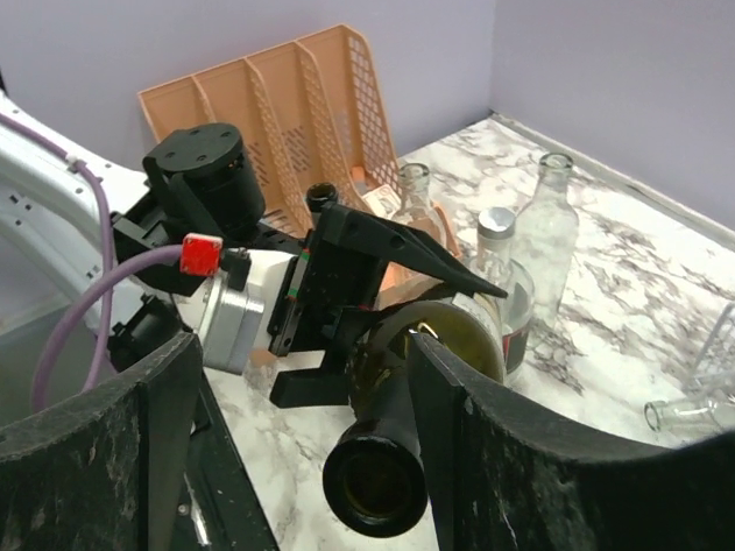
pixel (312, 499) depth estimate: 21 in
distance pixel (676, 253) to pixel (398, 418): 29 in
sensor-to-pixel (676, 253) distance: 29 in
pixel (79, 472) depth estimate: 3 in
